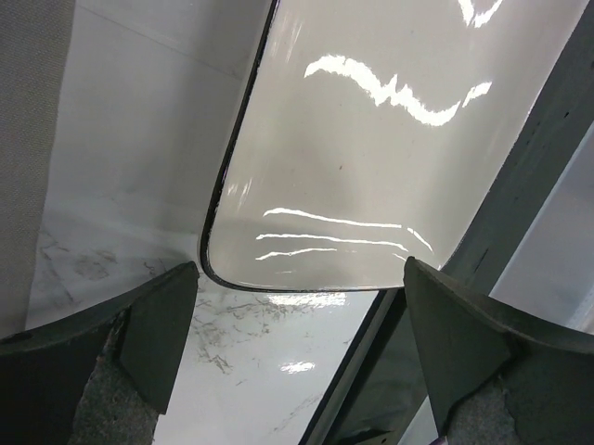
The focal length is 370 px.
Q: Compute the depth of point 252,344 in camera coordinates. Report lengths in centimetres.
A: 19.5
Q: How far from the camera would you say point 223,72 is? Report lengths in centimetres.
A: 12.4
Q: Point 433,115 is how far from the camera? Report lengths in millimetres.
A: 187
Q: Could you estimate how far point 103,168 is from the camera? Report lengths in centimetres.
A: 11.7
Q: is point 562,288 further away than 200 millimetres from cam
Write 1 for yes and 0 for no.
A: 1
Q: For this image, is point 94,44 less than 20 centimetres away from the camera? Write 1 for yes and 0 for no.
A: 1
